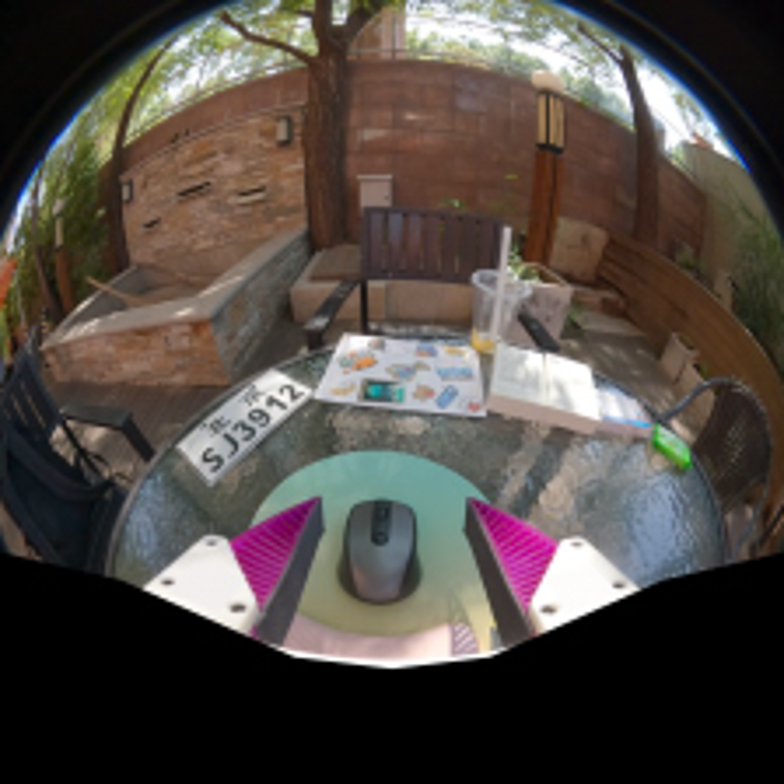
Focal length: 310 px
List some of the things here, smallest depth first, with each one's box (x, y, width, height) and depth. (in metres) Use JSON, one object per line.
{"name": "gray computer mouse", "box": [340, 500, 80, 106], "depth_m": 0.200}
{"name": "round green mouse pad", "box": [252, 452, 242, 199], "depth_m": 0.269}
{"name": "white license plate", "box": [178, 371, 134, 115], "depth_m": 0.341}
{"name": "white book", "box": [486, 343, 116, 91], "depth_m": 0.349}
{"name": "sticker sheet", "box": [315, 332, 171, 84], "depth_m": 0.404}
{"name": "clear plastic cup", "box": [472, 270, 60, 84], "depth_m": 0.425}
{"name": "brown wooden chair", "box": [304, 206, 200, 144], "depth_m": 0.967}

